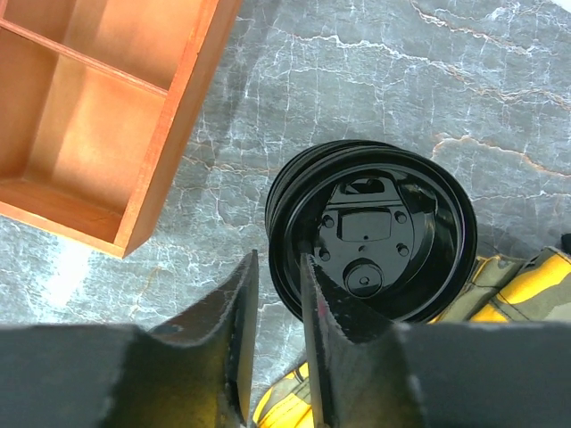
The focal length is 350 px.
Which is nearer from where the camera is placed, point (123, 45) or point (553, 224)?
point (123, 45)

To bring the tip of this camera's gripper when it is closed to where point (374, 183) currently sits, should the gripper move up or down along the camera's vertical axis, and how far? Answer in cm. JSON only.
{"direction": "up", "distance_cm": 3.5}

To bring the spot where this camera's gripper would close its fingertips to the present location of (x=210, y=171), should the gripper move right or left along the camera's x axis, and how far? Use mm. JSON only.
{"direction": "left", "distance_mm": 46}

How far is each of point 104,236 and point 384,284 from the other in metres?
0.148

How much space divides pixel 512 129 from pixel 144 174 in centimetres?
23.1

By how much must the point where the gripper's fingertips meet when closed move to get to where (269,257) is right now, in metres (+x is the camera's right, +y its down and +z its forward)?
(-0.004, -0.001, 0.010)

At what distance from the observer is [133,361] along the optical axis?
1.50 inches

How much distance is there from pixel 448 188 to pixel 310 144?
0.095m

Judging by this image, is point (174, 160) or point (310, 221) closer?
point (310, 221)

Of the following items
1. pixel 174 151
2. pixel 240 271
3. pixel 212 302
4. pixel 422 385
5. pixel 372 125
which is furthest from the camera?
pixel 372 125

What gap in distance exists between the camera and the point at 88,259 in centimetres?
23.2

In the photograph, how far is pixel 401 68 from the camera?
21.9 centimetres

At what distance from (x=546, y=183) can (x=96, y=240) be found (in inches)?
11.24

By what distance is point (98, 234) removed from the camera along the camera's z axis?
0.186 metres

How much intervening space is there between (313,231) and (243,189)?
8.1 centimetres

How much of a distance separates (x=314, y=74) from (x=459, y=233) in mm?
128

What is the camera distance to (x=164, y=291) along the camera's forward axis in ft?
0.783

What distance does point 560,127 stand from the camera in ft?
0.755

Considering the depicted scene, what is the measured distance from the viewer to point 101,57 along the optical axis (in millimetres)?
207

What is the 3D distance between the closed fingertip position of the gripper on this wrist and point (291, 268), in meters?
0.016

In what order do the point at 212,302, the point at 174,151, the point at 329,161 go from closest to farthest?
1. the point at 212,302
2. the point at 329,161
3. the point at 174,151

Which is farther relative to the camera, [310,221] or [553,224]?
[553,224]

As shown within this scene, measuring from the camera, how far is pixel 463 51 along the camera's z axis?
0.219 metres

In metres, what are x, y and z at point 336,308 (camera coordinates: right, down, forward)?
(0.014, 0.024, 0.089)

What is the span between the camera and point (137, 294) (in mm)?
238

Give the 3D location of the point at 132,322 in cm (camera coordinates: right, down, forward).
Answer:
(-10.5, 7.5, 24.1)

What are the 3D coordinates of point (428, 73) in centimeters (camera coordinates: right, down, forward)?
(9.2, -9.0, 22.0)
